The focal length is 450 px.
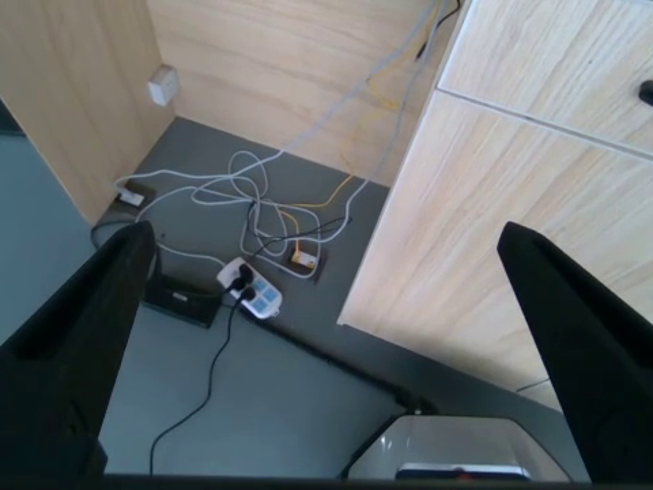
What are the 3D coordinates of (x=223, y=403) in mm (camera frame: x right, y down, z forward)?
(-229, 352, 991)

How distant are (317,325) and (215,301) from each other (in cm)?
25.2

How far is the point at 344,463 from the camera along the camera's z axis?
3.187ft

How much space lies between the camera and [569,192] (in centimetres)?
52.7

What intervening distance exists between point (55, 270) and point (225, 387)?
511mm

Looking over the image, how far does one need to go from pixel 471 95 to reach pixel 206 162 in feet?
3.02

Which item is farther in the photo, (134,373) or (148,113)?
(148,113)

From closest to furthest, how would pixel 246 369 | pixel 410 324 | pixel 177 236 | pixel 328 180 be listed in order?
pixel 410 324 < pixel 246 369 < pixel 177 236 < pixel 328 180

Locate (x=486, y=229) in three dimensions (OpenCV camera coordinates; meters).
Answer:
(0.212, -0.021, 0.623)

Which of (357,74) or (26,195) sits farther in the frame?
(26,195)

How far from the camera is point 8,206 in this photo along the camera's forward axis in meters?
1.13

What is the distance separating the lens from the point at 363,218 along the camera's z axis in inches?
48.31

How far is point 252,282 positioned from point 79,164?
1.579ft

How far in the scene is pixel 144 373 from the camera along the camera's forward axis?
1.00 m

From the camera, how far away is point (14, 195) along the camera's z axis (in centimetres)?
114.4

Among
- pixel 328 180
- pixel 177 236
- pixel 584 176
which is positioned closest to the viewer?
pixel 584 176

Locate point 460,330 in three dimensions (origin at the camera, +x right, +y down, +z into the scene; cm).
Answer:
(25.5, 16.3, 88.7)

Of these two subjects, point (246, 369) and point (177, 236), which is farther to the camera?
point (177, 236)

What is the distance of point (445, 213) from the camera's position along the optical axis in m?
0.62

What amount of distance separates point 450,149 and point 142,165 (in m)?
0.96

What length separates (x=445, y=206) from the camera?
61.1 centimetres

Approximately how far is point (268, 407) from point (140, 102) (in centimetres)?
81.4

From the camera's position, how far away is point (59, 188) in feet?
3.83
